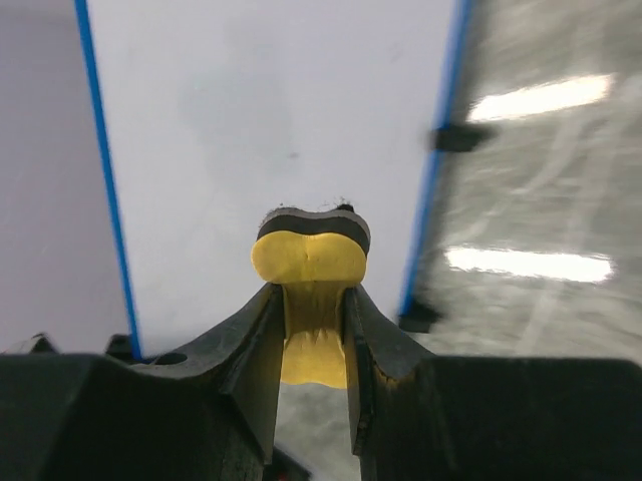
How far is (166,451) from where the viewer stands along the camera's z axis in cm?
4.7

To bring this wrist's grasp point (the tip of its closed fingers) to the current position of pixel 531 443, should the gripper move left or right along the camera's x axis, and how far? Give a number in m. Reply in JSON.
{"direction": "right", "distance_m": 0.021}

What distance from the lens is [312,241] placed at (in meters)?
0.12

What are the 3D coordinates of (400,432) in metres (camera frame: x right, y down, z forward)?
(0.009, 0.026, 0.052)

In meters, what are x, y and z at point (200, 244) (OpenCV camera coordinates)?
(-0.102, 0.004, 0.310)

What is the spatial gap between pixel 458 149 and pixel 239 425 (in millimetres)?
238

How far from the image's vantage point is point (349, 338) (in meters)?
0.10

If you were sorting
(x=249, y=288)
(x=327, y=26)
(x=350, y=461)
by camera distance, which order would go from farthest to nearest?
1. (x=350, y=461)
2. (x=249, y=288)
3. (x=327, y=26)

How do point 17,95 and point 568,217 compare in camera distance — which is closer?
point 568,217

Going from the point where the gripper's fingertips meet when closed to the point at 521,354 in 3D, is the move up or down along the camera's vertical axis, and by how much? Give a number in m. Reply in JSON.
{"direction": "down", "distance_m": 0.065}

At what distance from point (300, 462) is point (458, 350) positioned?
389 millimetres

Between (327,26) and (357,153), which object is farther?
(357,153)

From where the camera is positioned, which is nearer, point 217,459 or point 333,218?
point 217,459

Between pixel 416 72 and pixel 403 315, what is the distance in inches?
7.36

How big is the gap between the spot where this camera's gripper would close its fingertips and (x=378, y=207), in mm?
149

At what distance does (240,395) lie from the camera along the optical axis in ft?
0.23

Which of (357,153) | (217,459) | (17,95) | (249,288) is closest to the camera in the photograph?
(217,459)

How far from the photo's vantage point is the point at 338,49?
24.2cm

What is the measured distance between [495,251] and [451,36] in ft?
0.47

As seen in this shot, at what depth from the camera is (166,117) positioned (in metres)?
0.27

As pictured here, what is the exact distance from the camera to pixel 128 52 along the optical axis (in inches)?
9.82

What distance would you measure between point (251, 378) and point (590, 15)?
24.4 cm

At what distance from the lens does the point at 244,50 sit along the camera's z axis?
0.25m

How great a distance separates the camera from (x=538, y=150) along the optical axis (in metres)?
0.24

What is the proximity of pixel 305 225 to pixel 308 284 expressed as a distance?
19 mm

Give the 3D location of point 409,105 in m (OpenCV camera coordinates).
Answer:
(0.052, -0.086, 0.253)

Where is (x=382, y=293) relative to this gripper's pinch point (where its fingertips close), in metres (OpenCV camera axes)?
(0.048, 0.026, 0.170)
